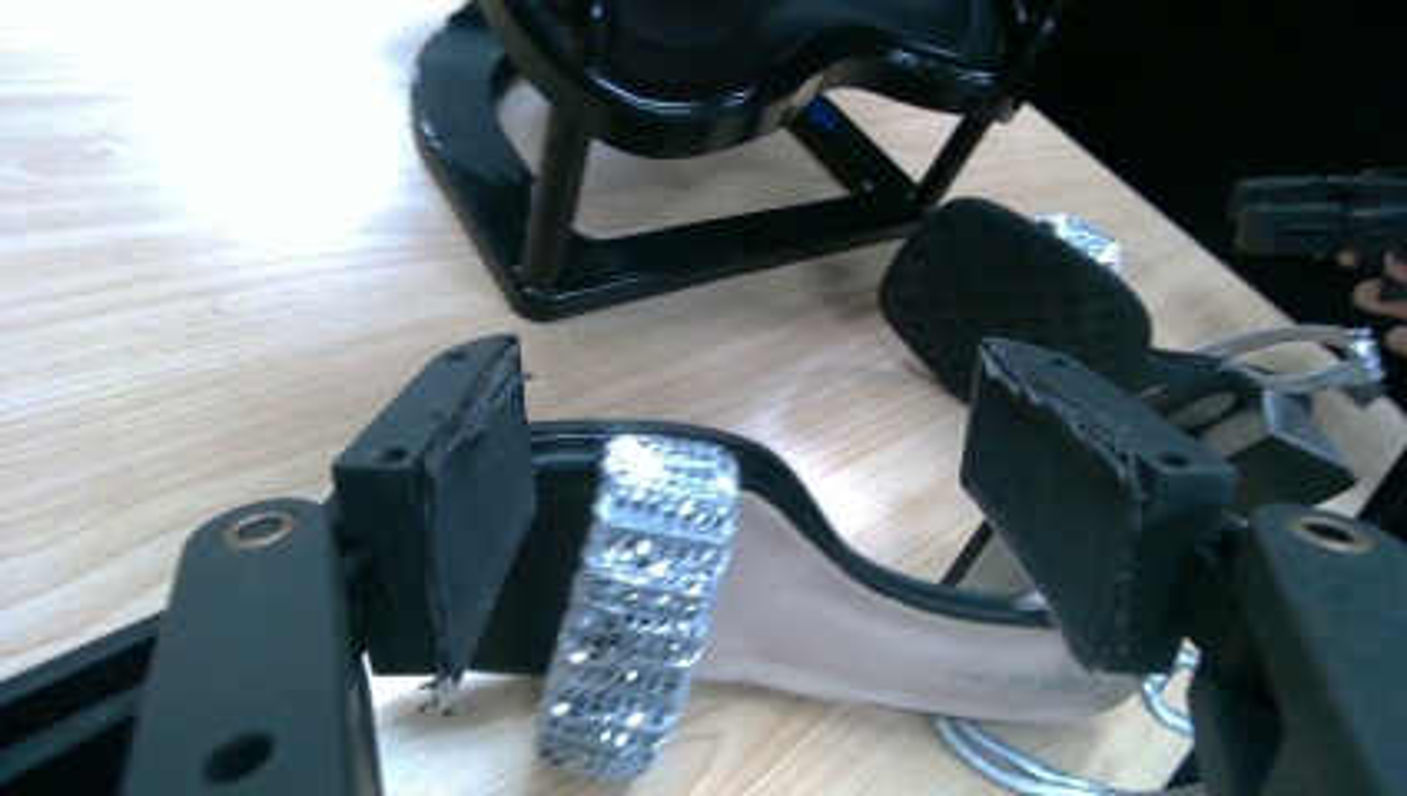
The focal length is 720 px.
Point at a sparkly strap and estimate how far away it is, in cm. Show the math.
Position in the image: (648, 598)
Endpoints: (570, 590), (709, 624)
Apparent size = sqrt((709 - 570)^2 + (624 - 590)^2) = 143 px
Real size: about 3.1 cm
Depth = focal length * real size / apparent size = 720 * 3.1 / 143 = 15.6 cm
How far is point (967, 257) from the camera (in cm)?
29.2
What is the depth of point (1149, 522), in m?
0.07
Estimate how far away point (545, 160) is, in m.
0.25
